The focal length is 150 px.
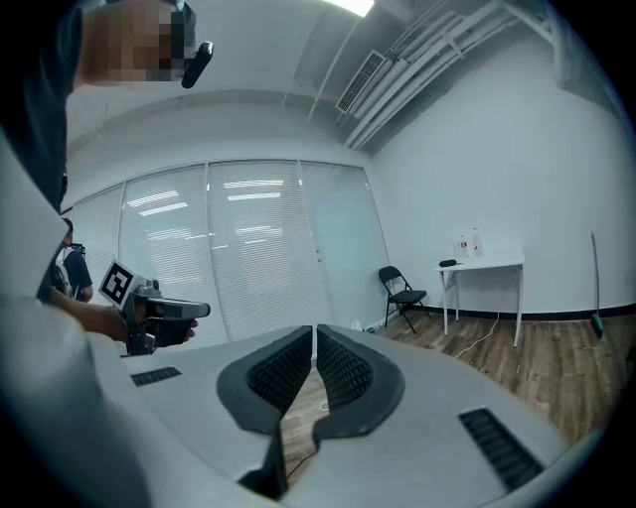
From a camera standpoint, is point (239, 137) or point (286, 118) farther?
point (286, 118)

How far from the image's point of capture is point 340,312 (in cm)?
176.5

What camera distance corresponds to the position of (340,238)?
191.9 cm

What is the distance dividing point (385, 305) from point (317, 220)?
5.123ft

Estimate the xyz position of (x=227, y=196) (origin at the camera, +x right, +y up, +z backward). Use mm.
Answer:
(-972, 607, -1467)

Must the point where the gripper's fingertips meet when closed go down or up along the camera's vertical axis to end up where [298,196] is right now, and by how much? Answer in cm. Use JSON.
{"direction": "up", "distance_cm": 73.1}

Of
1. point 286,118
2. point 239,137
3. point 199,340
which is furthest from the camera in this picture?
point 286,118

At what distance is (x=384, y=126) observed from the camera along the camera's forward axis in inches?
76.71

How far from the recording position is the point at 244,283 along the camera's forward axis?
142.3 centimetres

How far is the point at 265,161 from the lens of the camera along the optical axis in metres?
1.690

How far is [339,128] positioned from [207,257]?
290.7 centimetres

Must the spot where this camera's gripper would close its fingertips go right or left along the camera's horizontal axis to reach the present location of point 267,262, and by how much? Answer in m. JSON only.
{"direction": "left", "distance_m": 0.494}

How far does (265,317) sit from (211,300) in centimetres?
57.9

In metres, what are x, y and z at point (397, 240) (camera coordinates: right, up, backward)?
(1.295, 0.181, -2.222)

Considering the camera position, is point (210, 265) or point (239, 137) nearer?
point (210, 265)

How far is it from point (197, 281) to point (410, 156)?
10.023 feet

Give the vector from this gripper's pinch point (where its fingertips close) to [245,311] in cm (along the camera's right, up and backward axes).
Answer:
(-69.3, -54.3, -127.7)

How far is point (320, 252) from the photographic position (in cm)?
178.4

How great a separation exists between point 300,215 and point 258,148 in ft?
3.548

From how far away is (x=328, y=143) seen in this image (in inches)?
82.66

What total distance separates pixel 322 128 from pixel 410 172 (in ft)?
5.221

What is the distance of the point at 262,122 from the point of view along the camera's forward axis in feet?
5.693

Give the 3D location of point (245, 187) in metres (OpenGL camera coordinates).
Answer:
(-0.796, 0.746, -1.561)

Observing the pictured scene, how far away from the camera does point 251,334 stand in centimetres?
136.1

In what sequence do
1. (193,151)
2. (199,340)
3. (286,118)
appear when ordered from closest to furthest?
(199,340) < (193,151) < (286,118)

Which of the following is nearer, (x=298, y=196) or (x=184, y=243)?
(x=184, y=243)

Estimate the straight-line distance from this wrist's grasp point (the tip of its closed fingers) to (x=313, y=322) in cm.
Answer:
169.0
